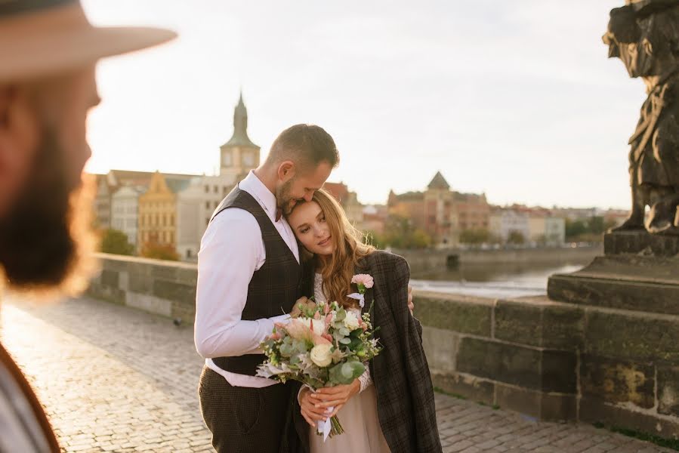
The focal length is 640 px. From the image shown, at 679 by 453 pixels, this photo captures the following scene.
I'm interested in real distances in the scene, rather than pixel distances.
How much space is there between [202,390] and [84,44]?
1.92 m

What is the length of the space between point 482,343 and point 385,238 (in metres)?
73.7

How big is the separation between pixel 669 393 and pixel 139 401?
11.9ft

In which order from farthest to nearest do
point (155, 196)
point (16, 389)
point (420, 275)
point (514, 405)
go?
point (155, 196) > point (420, 275) > point (514, 405) > point (16, 389)

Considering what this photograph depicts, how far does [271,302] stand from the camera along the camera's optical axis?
228 centimetres

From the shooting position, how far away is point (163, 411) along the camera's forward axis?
14.9 feet

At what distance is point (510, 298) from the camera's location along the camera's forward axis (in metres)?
4.71

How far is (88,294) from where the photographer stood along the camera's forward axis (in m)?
10.7

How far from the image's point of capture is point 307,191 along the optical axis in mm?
2369

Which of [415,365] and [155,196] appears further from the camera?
[155,196]

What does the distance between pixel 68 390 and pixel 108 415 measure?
793mm

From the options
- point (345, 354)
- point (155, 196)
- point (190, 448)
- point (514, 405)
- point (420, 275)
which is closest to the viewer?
point (345, 354)

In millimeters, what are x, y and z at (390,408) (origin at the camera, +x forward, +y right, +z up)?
(2447, 196, -692)

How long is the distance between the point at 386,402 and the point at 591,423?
2.44 m

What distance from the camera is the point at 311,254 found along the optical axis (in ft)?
8.48

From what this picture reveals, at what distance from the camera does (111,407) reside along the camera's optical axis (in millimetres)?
4594

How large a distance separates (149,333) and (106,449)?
3859 millimetres

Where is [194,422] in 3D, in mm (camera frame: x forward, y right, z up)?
(4348, -982, -1327)

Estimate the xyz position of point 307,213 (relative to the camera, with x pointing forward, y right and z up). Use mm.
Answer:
(2428, -123, 50)

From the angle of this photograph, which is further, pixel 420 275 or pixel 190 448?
pixel 420 275

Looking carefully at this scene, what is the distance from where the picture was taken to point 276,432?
2359 mm

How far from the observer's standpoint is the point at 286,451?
7.82 ft

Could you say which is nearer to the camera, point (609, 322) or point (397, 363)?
point (397, 363)
